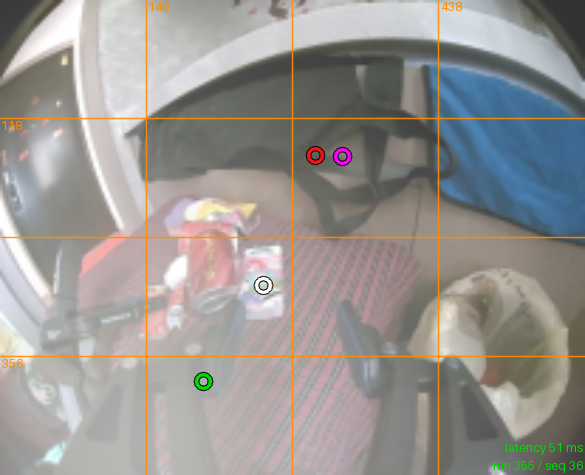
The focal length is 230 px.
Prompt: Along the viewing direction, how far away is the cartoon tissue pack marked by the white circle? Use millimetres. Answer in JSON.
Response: {"result_mm": 254}

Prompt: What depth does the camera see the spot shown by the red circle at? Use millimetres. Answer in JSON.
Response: {"result_mm": 292}

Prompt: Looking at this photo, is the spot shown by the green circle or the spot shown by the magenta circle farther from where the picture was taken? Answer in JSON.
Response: {"result": "spot shown by the magenta circle"}

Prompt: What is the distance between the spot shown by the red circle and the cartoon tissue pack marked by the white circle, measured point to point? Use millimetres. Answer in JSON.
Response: {"result_mm": 187}

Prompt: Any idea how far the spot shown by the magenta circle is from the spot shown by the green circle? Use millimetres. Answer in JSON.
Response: {"result_mm": 299}

